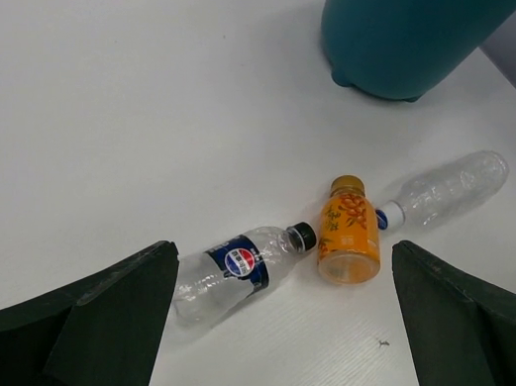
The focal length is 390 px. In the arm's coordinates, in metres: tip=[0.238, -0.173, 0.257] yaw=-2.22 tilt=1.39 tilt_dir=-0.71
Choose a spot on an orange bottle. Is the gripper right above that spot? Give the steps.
Orange bottle: at (349, 239)
Spot straight below the gripper: (212, 340)
Gap right in the image ≈ 0.115 m
Gap up in the image ≈ 0.088 m
Image right, in the arm's axes = (cos(yaw), sin(yaw)) = (cos(-2.22), sin(-2.22)) = (-0.605, -0.797)
Image up, in the arm's axes = (-sin(yaw), cos(yaw)) = (0.797, -0.605)
Move = gap right × image right + gap up × image up = 0.115 × (-0.605, -0.797) + 0.088 × (0.797, -0.605) = (0.001, -0.145) m
Target = tip + move = (0.238, -0.173) + (0.001, -0.145) = (0.239, -0.318) m
Distance to move = √(0.001² + (-0.145)²) = 0.145 m
Lined up (within 0.02 m)? 0.145 ≥ 0.02, so no
